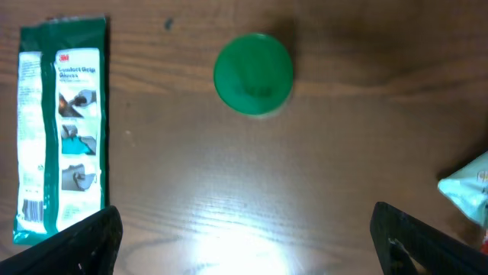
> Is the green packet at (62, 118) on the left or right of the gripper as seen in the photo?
left
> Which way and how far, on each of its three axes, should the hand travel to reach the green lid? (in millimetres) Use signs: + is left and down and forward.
-9, -37, 132
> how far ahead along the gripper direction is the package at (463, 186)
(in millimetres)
121
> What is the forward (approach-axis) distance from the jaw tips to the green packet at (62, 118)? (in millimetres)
222
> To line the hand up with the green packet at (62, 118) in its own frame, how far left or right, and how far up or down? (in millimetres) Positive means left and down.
232, 39
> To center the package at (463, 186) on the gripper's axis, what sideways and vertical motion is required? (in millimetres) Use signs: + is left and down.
-209, 69
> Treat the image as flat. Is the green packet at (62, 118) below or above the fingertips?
above
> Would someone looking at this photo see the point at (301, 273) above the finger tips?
no
